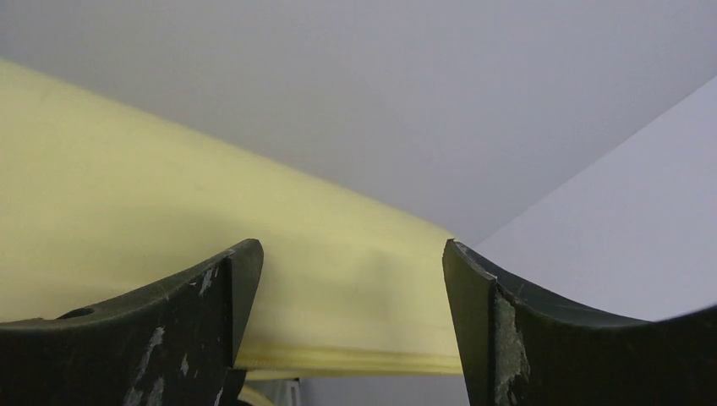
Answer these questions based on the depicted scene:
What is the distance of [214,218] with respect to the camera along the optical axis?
16.5 centimetres

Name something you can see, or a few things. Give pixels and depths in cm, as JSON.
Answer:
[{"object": "yellow shell", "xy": [128, 186], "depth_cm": 15.3}]

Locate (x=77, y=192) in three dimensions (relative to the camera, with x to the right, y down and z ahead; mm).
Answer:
(-110, -3, 139)

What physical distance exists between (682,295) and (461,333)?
1.224 ft

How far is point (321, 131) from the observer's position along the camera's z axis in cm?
36.1

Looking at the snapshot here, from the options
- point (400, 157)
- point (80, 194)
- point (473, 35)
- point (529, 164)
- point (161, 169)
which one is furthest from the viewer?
point (529, 164)

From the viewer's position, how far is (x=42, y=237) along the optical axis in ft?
0.398

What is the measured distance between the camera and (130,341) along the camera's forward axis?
0.222 feet

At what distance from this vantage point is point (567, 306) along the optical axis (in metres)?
0.077

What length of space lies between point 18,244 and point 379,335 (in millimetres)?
138

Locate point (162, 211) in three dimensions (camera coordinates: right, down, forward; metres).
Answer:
(-0.085, 0.004, 0.154)

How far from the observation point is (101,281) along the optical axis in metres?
0.121

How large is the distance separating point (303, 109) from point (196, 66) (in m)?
0.095

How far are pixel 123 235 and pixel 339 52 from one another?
239 millimetres

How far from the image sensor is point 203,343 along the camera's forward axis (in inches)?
3.85

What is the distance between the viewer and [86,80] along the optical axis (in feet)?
0.922

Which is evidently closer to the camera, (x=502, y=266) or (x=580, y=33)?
(x=580, y=33)

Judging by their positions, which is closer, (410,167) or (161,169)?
(161,169)
